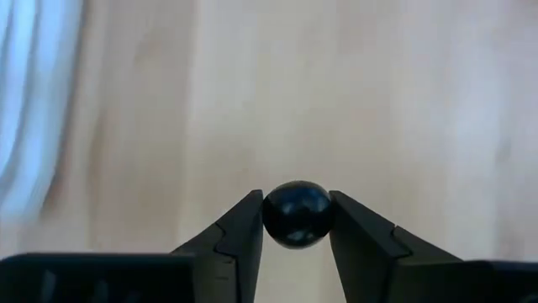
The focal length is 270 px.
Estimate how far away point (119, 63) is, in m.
0.142
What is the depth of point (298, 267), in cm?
16.4
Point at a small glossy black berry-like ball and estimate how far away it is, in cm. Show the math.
Location: (296, 214)
Edge pixels: (298, 181), (298, 248)
Size in the image = 248 − 181 = 67 px
True size ≈ 2.2 cm
Depth = focal length × true size / size in the image = 270 × 2.2 / 67 = 8.9 cm
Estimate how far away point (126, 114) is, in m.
0.143
